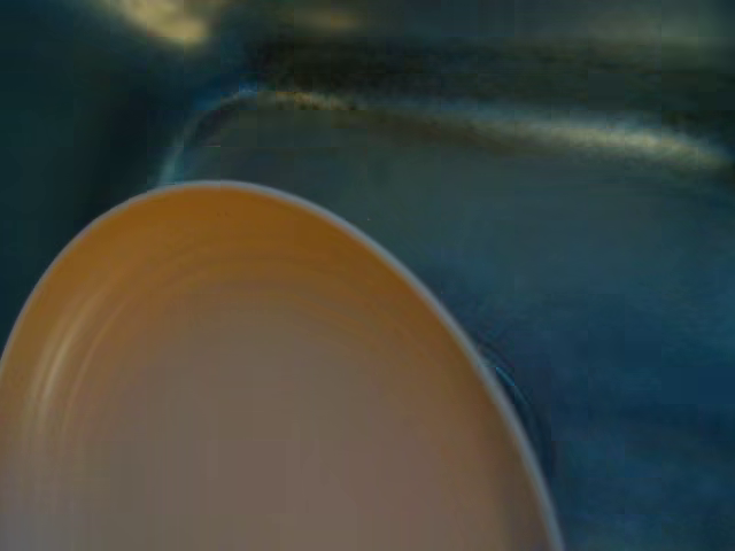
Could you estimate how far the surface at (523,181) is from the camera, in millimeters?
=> 360 mm
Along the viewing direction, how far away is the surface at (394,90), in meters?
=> 0.392 m
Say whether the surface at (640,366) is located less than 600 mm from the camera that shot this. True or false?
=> true
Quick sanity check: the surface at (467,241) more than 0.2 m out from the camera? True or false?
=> true
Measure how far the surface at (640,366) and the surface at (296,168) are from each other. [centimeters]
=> 22.2 cm
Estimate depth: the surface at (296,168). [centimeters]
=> 41.5 cm
